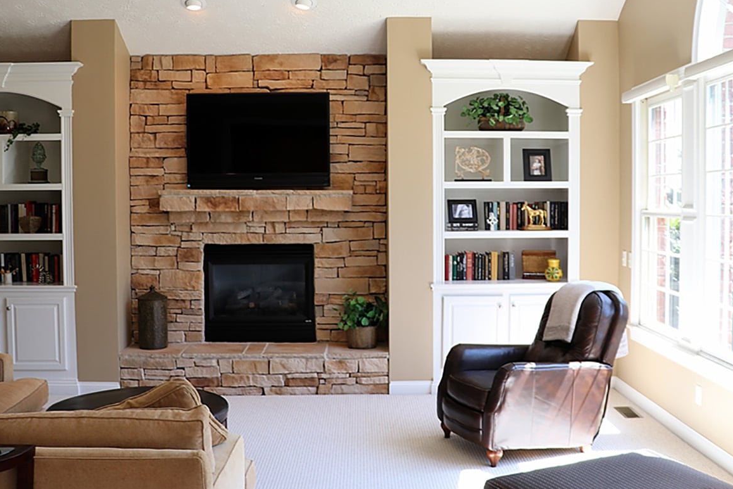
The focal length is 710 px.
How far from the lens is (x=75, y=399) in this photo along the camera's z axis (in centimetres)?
376

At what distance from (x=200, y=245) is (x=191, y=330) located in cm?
69

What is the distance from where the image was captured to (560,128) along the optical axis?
558cm

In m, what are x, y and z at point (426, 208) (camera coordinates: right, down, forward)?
(0.45, -0.27, 5.23)

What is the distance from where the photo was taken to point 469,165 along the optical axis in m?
5.47

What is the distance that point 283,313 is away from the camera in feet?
19.1

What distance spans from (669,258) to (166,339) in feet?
12.2

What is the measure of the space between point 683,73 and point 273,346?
3528 mm

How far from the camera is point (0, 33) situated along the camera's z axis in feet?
17.9

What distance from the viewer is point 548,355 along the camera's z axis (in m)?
4.21

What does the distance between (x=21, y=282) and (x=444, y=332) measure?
332cm

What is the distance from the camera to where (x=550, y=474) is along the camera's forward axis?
2583 mm

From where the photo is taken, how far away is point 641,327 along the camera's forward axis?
4838mm

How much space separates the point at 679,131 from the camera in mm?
4331

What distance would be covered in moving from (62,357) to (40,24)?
2.50 m

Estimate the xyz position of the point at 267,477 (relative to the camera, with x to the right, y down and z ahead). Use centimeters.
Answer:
(-51, 121, 374)

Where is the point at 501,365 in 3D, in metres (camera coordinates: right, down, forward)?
(0.82, 0.73, 4.31)

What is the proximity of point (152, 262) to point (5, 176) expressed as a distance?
1275 millimetres
